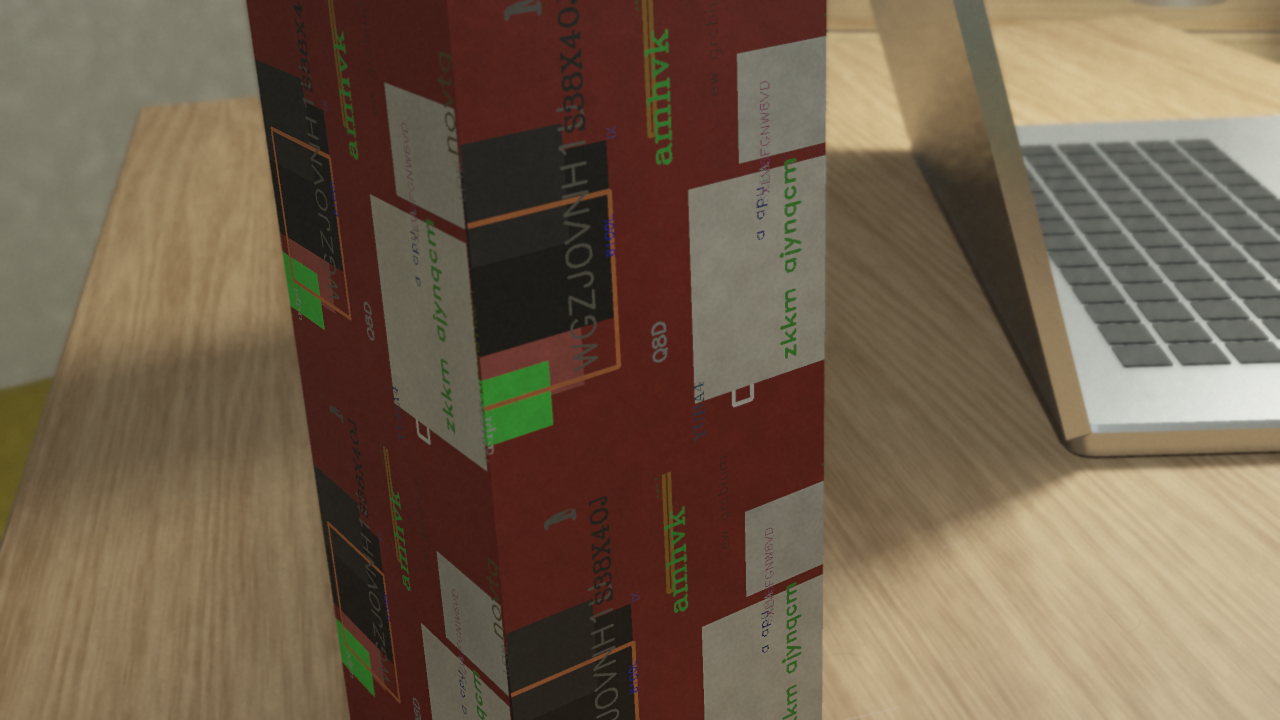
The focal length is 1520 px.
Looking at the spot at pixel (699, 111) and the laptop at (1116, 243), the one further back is the laptop at (1116, 243).
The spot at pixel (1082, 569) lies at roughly 413 mm from the camera.
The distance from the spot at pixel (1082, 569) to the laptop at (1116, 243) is 233 mm.
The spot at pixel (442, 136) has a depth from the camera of 213 mm.
